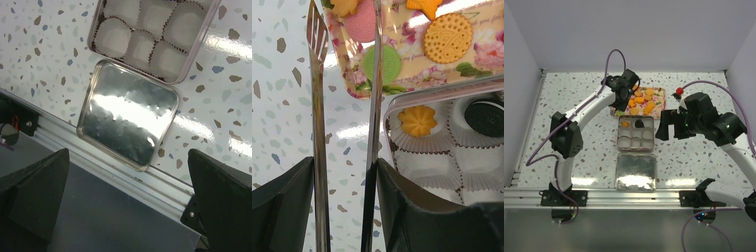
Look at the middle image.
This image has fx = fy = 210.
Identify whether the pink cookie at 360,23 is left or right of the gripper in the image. right
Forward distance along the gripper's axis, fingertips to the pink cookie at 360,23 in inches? roughly 6.2 inches
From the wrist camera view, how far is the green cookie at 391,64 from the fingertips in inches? roughly 5.4 inches
